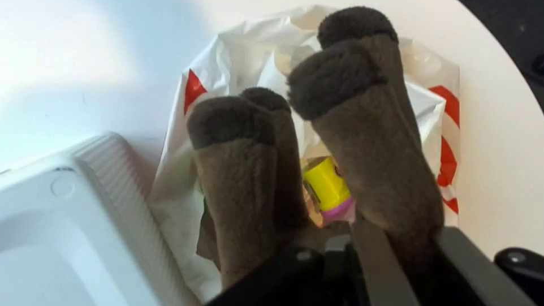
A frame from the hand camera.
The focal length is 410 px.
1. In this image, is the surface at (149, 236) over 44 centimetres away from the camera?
no
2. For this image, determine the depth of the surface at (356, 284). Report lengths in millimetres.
The z-distance from the camera to the surface at (356, 284) is 98 millimetres.
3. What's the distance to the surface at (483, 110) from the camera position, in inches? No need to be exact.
The camera sees the surface at (483, 110) at a depth of 21 inches.
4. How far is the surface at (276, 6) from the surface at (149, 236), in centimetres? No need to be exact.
In the real scene, the surface at (276, 6) and the surface at (149, 236) are separated by 28 centimetres, point to point.
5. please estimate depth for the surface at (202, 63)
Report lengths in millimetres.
From the viewpoint of this photo, the surface at (202, 63) is 417 millimetres away.
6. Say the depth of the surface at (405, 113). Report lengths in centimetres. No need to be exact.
In this image, the depth of the surface at (405, 113) is roughly 12 centimetres.
